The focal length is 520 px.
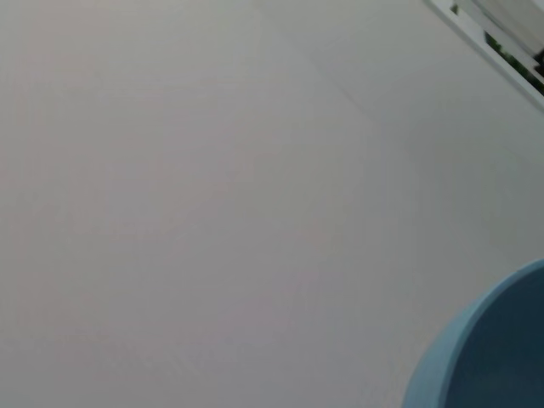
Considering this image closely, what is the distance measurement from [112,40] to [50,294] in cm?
32.4

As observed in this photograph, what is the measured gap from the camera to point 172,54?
24.69 inches

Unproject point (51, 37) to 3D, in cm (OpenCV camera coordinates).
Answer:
(-22.9, -18.0, 55.8)

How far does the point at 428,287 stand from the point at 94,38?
45.9cm

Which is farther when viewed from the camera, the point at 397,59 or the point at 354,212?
the point at 397,59

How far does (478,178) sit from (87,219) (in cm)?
54.5

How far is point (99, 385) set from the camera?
378 millimetres

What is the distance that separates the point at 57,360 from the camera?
0.377 metres

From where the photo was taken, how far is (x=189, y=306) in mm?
434

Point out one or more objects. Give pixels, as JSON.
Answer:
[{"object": "blue bowl", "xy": [493, 358]}]

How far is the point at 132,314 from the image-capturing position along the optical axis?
1.363ft

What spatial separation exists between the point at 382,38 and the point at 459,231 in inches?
15.54

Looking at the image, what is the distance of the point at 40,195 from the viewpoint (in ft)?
1.446

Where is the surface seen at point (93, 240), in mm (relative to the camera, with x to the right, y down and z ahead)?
(-147, 30, 444)

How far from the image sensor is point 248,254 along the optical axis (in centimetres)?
49.3

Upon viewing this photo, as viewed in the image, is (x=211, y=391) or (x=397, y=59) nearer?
(x=211, y=391)

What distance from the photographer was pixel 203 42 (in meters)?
0.665
